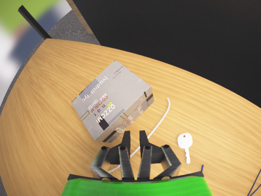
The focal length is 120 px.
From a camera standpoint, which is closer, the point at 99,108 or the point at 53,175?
the point at 99,108

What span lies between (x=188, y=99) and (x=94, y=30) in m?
0.970

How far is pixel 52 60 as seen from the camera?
423mm

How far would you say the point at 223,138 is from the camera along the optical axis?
0.544 feet

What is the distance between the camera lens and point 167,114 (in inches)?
8.51

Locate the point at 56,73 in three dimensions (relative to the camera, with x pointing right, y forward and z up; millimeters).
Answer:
(-271, 373, 90)

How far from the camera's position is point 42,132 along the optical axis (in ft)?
0.932

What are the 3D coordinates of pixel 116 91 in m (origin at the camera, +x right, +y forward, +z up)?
(-0.023, 0.191, 0.010)

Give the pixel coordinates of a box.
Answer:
[112,102]

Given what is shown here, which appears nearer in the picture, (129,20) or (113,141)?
(113,141)

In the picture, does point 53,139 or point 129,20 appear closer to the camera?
point 53,139

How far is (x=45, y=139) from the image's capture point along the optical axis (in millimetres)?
272

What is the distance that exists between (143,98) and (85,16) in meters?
0.925

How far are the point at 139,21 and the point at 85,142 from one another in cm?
64.0

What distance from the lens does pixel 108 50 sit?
0.334m

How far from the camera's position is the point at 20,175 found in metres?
0.246

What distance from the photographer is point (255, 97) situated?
45.3 centimetres

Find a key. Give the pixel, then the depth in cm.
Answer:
[185,144], 18.2 cm

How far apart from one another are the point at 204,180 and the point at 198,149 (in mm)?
153
